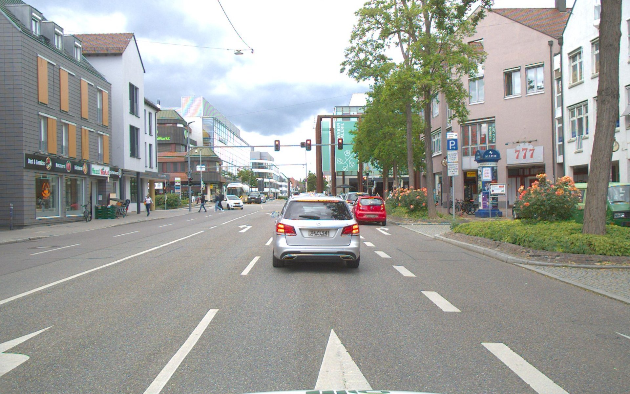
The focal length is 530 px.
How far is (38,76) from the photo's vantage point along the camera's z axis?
2693 centimetres

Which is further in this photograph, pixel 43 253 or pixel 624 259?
pixel 43 253

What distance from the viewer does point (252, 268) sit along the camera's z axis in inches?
427

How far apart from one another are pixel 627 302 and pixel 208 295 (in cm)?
621

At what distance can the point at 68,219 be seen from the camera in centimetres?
2991

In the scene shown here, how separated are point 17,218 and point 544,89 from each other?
119 ft

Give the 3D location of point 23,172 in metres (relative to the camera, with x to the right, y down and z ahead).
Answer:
(-14.20, -0.99, 25.37)

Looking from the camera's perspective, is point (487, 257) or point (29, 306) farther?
point (487, 257)

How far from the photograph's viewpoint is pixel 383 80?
33709 millimetres

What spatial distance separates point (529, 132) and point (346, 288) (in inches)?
1458

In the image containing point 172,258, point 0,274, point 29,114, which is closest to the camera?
point 0,274

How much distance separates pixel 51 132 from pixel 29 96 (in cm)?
252

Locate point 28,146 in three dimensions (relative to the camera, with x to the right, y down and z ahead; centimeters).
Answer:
(-1416, -220, 2571)

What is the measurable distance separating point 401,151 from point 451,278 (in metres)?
28.2

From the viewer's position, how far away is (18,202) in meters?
25.4

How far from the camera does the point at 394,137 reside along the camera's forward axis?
4191cm

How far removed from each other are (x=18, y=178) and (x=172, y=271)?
1901 cm

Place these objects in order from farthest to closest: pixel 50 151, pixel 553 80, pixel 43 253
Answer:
pixel 553 80
pixel 50 151
pixel 43 253

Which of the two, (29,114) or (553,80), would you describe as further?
(553,80)

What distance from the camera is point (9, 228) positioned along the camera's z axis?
25365 millimetres

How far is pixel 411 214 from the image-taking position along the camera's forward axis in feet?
102

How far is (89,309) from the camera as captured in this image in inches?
272

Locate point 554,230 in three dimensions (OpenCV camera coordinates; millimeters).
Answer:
(5887, 893, 13321)
